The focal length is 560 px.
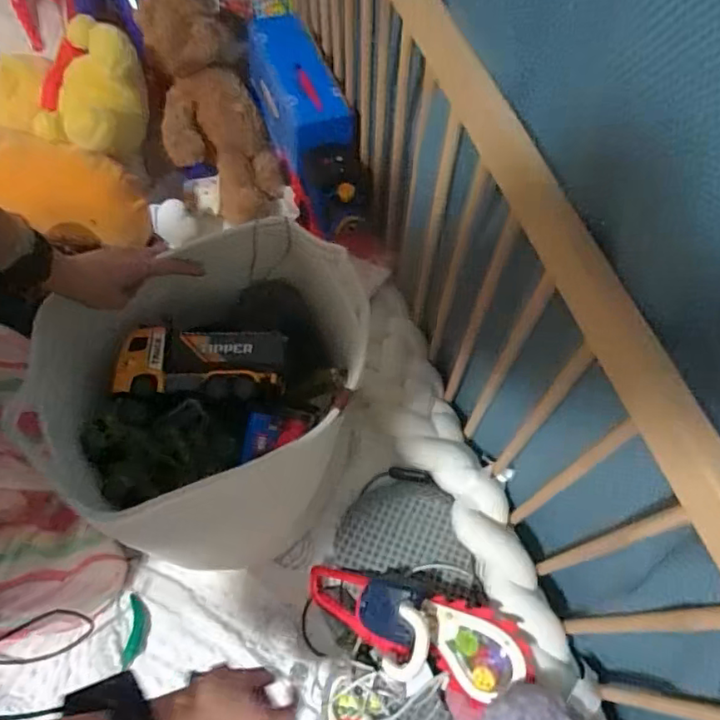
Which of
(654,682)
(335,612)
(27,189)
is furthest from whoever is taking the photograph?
(27,189)

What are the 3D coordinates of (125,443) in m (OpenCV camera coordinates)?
(-0.255, 0.091, 0.601)

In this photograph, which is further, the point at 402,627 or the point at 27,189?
the point at 27,189

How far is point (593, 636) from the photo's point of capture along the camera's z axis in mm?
650

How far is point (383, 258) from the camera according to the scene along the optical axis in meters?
0.92

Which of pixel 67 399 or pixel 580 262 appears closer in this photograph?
pixel 580 262

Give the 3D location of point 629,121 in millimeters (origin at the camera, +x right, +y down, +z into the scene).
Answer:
(236, -208, 507)

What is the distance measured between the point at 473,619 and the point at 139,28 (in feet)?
3.26

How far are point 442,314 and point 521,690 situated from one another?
488mm

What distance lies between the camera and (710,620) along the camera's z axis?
0.39 metres

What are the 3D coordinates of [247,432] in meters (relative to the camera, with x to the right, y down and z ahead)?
(-0.124, 0.080, 0.612)

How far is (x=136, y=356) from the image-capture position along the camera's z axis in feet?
2.14

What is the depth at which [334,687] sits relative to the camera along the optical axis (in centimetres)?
68.3

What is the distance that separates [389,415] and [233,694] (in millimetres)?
402

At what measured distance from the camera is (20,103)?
87.8 centimetres

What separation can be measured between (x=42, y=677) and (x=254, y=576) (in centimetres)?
30.3

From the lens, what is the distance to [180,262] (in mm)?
654

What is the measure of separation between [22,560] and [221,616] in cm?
26.6

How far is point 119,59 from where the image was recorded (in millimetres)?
820

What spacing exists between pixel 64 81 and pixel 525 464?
2.800 feet

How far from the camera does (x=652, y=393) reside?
1.323 ft

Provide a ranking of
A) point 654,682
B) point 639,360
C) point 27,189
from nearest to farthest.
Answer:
point 639,360 → point 654,682 → point 27,189

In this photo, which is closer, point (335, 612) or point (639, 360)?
point (639, 360)
